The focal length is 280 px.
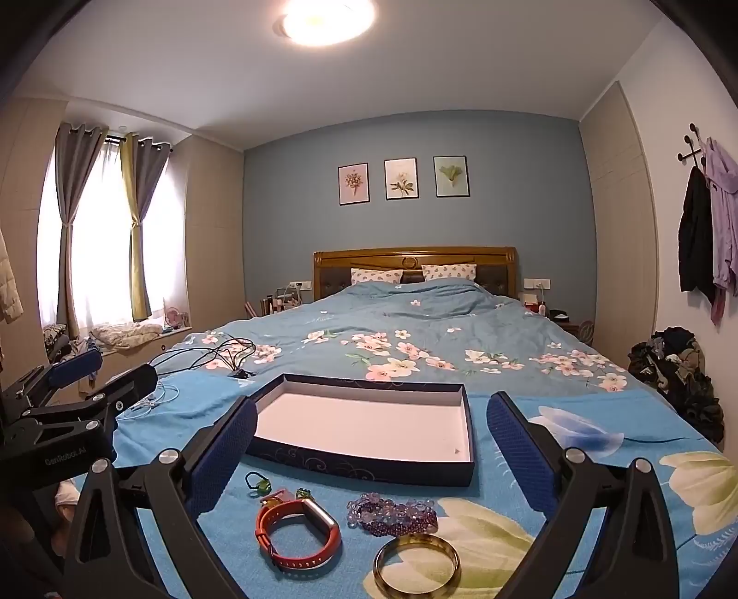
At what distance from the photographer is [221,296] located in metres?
2.635

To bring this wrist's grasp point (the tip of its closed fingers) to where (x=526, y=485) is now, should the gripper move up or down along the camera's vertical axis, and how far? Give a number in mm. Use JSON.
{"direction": "down", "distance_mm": 19}

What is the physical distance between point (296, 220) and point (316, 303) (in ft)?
3.921

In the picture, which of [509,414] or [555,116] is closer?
[509,414]

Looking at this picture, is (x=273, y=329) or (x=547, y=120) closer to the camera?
(x=273, y=329)

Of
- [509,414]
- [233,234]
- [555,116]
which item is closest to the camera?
[509,414]

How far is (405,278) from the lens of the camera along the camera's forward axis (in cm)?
231.2

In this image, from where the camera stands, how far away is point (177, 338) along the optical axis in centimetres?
208.4

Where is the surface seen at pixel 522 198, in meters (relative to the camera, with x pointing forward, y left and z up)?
(2.050, -1.325, 1.049)

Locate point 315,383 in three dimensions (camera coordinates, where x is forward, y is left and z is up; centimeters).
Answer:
(45.4, 9.1, -10.5)

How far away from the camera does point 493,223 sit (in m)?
2.170

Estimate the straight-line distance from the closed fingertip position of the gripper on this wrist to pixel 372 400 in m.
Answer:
0.310

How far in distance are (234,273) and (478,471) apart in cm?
306.2

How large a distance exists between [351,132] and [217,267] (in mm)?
1902

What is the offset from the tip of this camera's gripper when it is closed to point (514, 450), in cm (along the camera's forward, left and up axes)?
(-4.4, -5.1, -1.1)

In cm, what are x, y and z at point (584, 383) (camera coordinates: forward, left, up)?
(56.9, -55.7, -16.6)

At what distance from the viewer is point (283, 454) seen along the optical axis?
0.886 feet

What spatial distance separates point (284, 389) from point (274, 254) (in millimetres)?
2614

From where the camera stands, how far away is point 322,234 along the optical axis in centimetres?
261.4

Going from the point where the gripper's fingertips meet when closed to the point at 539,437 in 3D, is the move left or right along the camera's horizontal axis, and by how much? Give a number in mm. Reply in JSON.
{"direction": "right", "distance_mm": 54}

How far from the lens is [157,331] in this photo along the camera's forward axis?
1884 millimetres

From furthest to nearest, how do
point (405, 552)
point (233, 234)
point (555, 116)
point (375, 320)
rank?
1. point (233, 234)
2. point (555, 116)
3. point (375, 320)
4. point (405, 552)

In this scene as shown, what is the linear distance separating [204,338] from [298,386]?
905 millimetres

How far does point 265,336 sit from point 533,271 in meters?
2.156

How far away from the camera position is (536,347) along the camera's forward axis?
92.7 centimetres

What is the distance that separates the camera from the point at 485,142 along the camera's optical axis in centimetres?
203.3

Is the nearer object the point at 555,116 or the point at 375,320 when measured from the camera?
the point at 375,320
